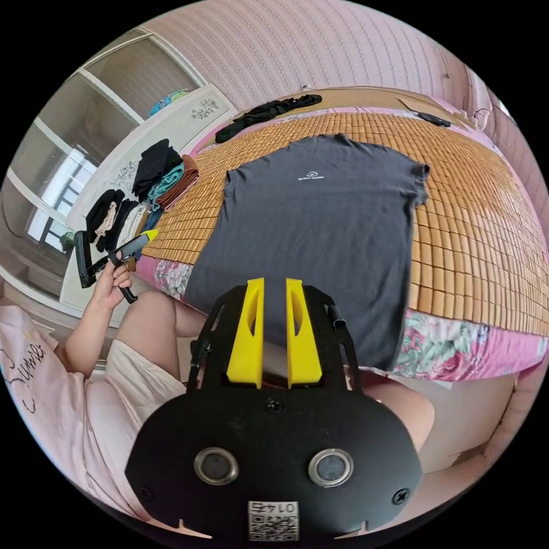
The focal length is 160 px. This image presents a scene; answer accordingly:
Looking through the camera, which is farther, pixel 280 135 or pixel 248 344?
pixel 280 135

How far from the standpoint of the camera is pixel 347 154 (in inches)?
13.21

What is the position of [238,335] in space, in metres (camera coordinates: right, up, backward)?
(-0.018, -0.027, -0.074)

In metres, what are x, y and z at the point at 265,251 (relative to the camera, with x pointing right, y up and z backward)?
(-0.020, 0.055, -0.316)

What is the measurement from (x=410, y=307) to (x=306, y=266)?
0.602 feet

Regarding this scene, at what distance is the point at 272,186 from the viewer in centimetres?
39.1

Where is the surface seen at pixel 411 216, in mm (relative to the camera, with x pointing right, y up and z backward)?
(255, 118, -221)

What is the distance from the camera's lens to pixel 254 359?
0.212 feet

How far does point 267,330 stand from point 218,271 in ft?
0.588

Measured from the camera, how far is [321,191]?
32.0 centimetres

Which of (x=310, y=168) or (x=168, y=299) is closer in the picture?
(x=310, y=168)

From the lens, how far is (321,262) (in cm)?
26.2

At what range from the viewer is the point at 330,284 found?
0.794 ft

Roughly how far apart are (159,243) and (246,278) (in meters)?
0.522

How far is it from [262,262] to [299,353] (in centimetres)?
25.4

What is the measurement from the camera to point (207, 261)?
377 millimetres

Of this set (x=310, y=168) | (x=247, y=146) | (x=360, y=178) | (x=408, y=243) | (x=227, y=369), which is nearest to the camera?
(x=227, y=369)

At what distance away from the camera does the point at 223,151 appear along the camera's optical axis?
69.3 cm

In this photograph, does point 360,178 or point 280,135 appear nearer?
point 360,178

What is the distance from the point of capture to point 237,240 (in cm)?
36.0

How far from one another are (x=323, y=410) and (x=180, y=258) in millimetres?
515

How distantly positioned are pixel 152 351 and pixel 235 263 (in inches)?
11.83

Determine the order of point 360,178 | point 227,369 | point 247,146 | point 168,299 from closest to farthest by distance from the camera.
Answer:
point 227,369, point 360,178, point 168,299, point 247,146
